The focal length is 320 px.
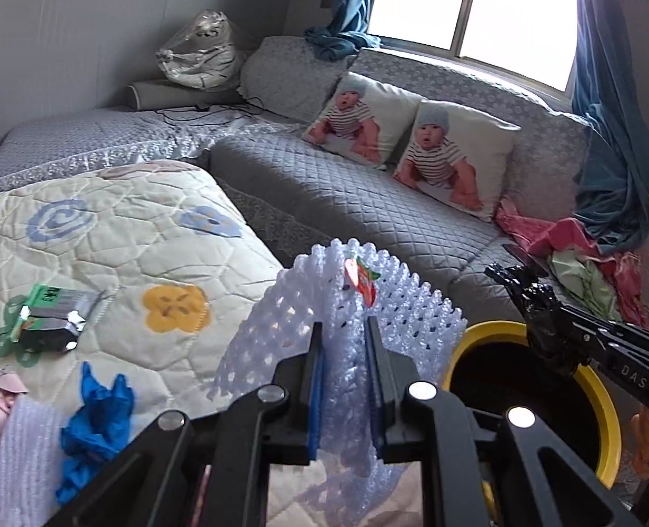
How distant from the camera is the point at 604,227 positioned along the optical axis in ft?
2.280

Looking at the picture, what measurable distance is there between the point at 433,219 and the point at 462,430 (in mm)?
858

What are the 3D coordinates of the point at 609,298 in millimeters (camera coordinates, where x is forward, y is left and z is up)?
(582, -722, -99)

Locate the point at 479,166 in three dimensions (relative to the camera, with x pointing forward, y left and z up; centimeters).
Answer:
(95.3, -51.1, 32.1)

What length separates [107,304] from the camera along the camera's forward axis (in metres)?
0.251

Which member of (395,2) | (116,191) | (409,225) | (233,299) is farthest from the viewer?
(395,2)

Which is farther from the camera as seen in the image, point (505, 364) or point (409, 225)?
point (409, 225)

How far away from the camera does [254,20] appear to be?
1.799 m

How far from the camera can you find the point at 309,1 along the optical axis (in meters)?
1.759

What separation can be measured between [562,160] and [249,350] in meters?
1.230

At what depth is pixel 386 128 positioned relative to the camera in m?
1.141

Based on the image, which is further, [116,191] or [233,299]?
[116,191]

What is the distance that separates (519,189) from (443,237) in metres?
0.510

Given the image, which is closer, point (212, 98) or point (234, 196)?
point (234, 196)

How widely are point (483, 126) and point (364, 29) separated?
1146 mm

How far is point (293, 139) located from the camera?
4.145 ft

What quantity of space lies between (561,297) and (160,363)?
0.824m

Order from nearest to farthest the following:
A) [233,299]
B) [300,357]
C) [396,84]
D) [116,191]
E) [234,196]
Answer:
[300,357] < [233,299] < [116,191] < [234,196] < [396,84]

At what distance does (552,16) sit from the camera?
971mm

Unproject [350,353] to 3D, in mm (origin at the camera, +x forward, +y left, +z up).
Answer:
(112, -9, -32)

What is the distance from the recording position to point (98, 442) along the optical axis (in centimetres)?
13.0

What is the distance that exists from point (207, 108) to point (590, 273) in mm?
1838

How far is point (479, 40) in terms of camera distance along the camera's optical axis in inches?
51.50
